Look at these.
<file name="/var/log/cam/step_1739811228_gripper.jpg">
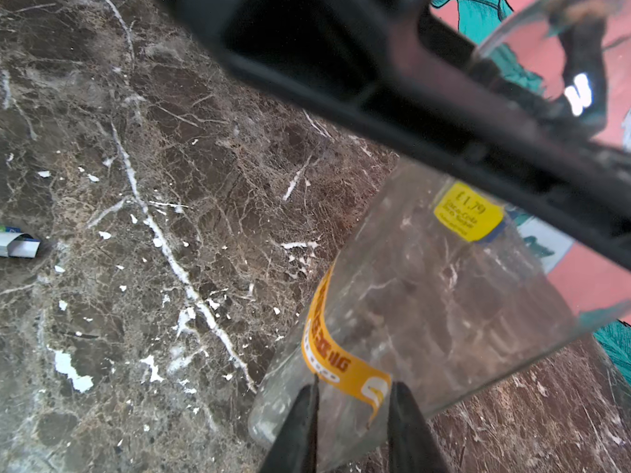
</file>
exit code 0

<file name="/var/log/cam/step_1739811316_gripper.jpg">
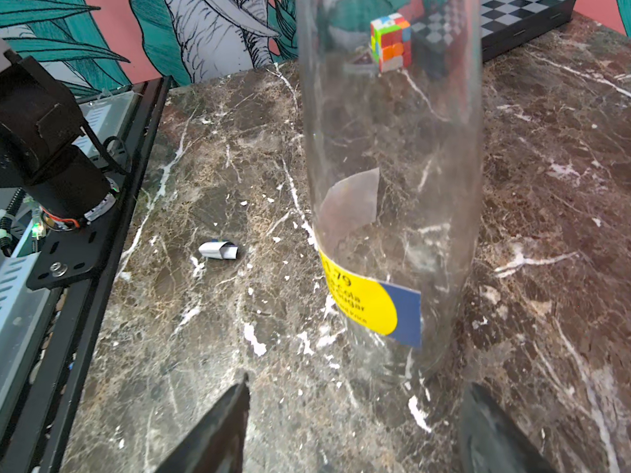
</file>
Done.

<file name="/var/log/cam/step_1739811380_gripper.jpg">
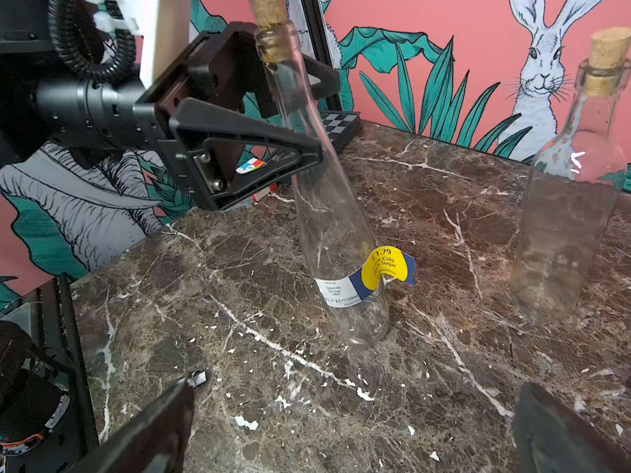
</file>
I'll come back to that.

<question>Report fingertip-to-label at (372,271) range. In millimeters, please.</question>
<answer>192mm</answer>
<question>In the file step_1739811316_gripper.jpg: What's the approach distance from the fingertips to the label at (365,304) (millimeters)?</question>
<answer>52mm</answer>
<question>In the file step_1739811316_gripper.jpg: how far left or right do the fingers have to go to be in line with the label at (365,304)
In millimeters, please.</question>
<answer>right by 6mm</answer>
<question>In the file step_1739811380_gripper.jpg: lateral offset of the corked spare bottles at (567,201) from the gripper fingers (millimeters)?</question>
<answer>right by 169mm</answer>
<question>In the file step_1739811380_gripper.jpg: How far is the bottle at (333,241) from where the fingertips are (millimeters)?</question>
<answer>161mm</answer>
